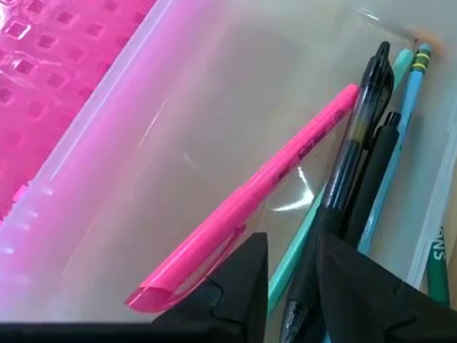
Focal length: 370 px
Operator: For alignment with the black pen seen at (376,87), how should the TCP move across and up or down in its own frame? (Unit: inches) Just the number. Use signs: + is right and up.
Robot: [1.7, 1.6]
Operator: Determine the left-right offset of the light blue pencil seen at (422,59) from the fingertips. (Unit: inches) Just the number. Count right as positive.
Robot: 2.7
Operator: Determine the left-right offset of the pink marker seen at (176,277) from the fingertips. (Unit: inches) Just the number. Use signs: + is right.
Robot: -1.7
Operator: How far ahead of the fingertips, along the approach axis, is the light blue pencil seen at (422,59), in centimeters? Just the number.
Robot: 9.9
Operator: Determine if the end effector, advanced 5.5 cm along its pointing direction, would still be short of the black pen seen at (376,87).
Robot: Yes.
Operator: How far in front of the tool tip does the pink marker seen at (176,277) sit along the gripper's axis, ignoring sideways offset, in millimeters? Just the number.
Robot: 24
